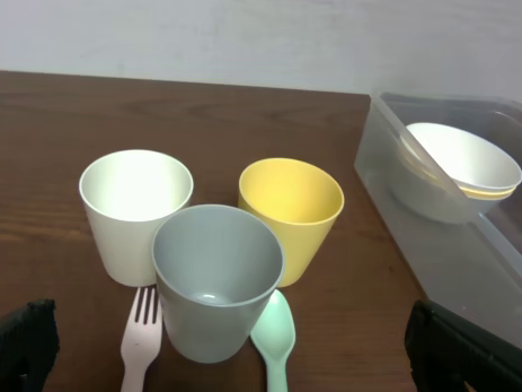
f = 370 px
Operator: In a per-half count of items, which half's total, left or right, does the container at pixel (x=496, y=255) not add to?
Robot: Left.
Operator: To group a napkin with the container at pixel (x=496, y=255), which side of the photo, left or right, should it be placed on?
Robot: Right.
